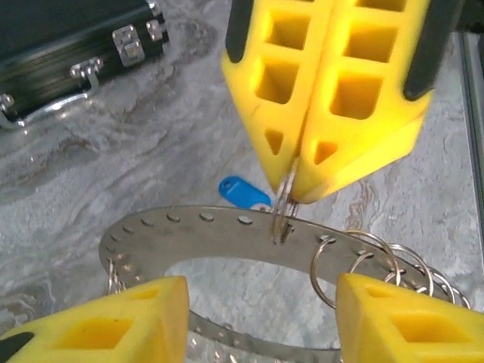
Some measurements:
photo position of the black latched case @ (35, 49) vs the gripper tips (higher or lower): Higher.
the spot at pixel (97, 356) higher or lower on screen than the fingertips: Lower.
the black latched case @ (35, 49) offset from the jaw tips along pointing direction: 29.7 centimetres.
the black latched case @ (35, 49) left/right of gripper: Left.
